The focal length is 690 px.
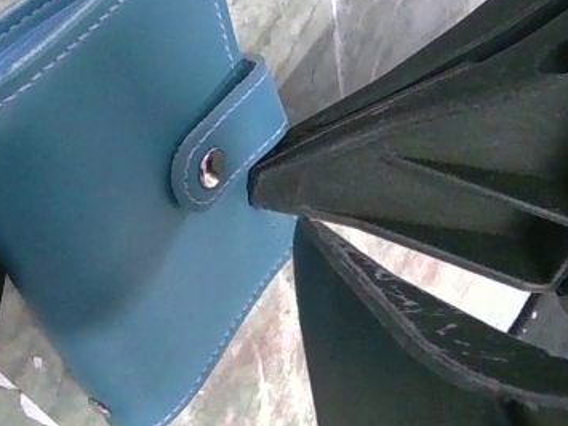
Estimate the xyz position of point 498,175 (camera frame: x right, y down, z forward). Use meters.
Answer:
(0.051, -0.010, 0.177)

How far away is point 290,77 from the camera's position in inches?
7.97

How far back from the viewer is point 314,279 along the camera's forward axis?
12.9 centimetres

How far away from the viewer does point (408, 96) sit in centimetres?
17.0

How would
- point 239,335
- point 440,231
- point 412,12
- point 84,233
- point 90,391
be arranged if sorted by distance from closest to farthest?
1. point 84,233
2. point 90,391
3. point 440,231
4. point 239,335
5. point 412,12

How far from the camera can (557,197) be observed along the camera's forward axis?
0.18 meters

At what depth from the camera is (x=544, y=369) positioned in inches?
3.12

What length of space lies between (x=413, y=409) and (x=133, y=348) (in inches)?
3.64

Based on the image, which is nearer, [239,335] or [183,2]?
[183,2]

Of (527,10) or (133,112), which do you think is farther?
(527,10)

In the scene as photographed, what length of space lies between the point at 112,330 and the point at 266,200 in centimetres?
5.5

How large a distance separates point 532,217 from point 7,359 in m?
0.14

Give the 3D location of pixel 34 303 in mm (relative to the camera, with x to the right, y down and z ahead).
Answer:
(-52, 19, 139)

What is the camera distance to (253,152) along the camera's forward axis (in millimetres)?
175

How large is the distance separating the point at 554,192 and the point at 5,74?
0.13 metres

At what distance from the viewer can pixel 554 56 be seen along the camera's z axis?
15.3 centimetres

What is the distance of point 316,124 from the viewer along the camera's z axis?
7.12 inches

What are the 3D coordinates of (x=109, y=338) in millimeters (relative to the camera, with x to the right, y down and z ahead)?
(-39, 28, 151)

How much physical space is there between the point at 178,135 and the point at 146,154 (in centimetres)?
1.1

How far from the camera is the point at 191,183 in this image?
0.16 meters

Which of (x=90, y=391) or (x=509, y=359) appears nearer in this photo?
(x=509, y=359)

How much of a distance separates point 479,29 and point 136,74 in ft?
0.28

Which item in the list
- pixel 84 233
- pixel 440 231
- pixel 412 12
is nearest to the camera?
pixel 84 233
